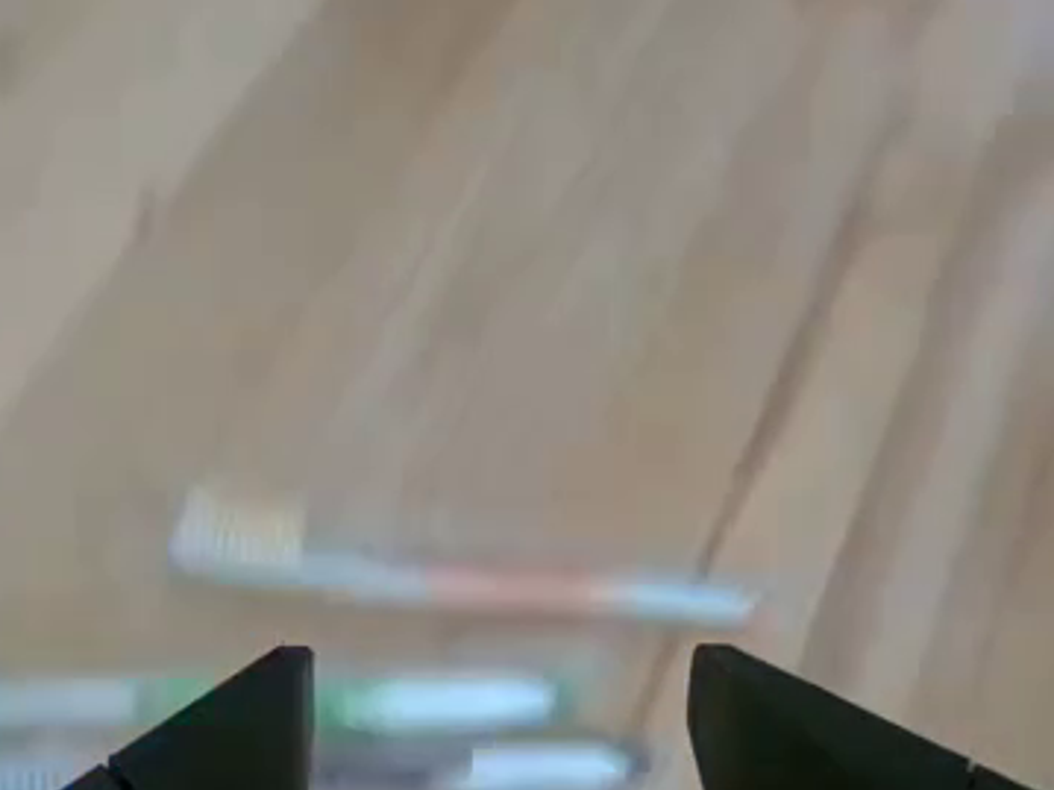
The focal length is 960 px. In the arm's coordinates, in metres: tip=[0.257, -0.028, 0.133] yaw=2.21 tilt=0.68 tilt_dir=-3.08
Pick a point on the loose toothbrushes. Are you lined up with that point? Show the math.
Loose toothbrushes: at (447, 588)
Going straight down, the gripper lands at: (228, 696)
Error right in the picture ≈ 0.059 m
Error up in the picture ≈ 0.029 m
Picture right, in the arm's axes = (cos(yaw), sin(yaw)) = (cos(2.21), sin(2.21)) = (-0.597, 0.803)
Picture up, in the arm's axes = (-sin(yaw), cos(yaw)) = (-0.803, -0.597)
Move = error right × picture right + error up × picture up = 0.059 × (-0.597, 0.803) + 0.029 × (-0.803, -0.597) = (-0.059, 0.030) m
New position = tip + move = (0.257, -0.028) + (-0.059, 0.030) = (0.198, 0.002) m
Length of the move = √((-0.059)² + 0.030²) = 0.066 m
Lined up (within 0.02 m)? 0.066 ≥ 0.02, so no
